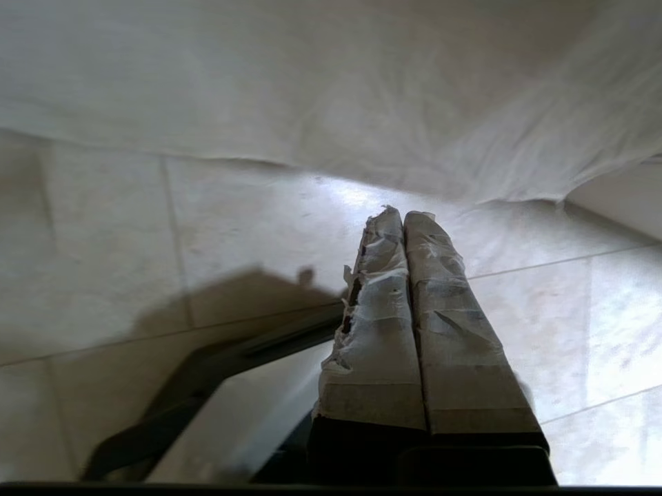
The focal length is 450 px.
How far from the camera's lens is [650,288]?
2.781 ft

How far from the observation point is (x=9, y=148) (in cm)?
55.1

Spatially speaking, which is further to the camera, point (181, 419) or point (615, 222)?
point (615, 222)

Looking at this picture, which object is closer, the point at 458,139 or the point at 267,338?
the point at 458,139

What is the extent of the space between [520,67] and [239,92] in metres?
0.164

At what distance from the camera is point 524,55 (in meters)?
0.243

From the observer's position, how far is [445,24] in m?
0.232

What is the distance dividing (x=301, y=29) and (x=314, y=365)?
30.8 centimetres

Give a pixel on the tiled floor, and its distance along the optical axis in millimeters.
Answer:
(647, 323), 860 millimeters

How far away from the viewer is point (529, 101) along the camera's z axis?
0.893 feet

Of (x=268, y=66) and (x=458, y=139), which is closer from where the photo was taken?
(x=268, y=66)

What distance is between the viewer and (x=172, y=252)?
617 millimetres

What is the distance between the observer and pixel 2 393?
59.6cm

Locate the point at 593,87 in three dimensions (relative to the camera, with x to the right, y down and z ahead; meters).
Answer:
(0.158, -0.097, 0.259)

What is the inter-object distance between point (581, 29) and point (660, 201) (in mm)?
376

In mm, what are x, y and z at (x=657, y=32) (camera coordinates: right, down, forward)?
(173, -114, 225)

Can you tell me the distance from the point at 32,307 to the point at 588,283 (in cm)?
88.4

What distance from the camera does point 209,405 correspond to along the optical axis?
437mm
